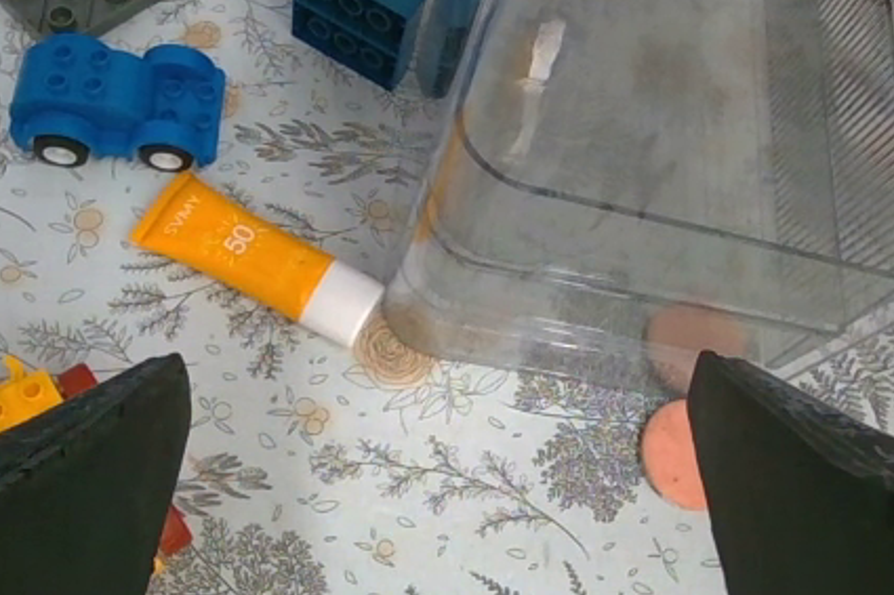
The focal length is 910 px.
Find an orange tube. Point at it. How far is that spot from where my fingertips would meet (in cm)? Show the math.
Where the fingertips would meet: pixel (434, 378), depth: about 14.9 cm
Orange tube: pixel (198, 228), depth: about 41.6 cm
Ahead = object depth - fingertip depth = 41.6 - 14.9 = 26.7 cm
Right of the fingertips: about -11.3 cm
Down from the fingertips: about -3.5 cm
Distance = sqrt(ahead^2 + right^2 + down^2) = sqrt(26.7^2 + (-11.3)^2 + (-3.5)^2) = 29.2 cm
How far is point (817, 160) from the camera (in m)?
0.256
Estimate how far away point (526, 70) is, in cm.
23.4
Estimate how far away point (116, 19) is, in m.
0.462
